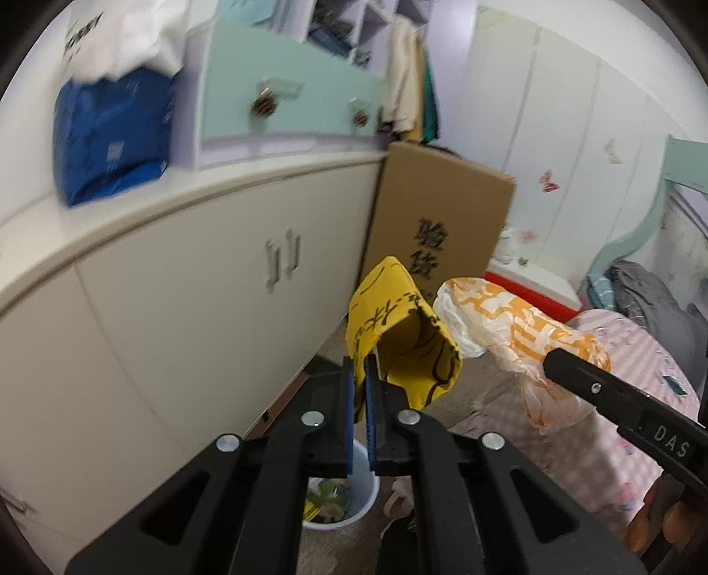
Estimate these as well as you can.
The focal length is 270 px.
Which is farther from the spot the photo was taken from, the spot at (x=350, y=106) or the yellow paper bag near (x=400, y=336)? The spot at (x=350, y=106)
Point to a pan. Can't see any pan
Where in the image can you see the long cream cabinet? (x=176, y=288)
